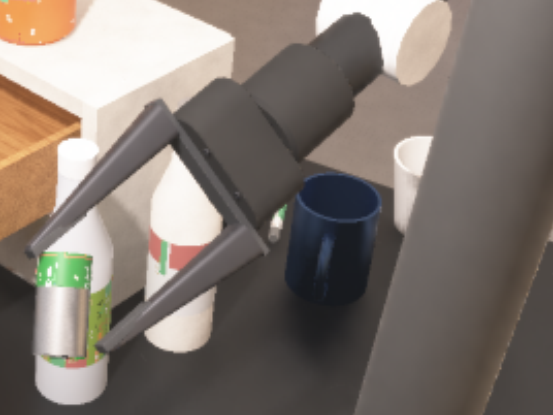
in the picture how much farther away the mug located at (333, 246) is than the battery located at (62, 304)
(in m)
0.413m

Tell me the distance from the camera to the spot at (298, 407). (in m)
1.117m

I'm checking: the spot at (166, 325) further than 2m from the camera?
no

How much distance lies between the battery located at (62, 304) and the mug located at (333, 246), point to point in m?
0.450m

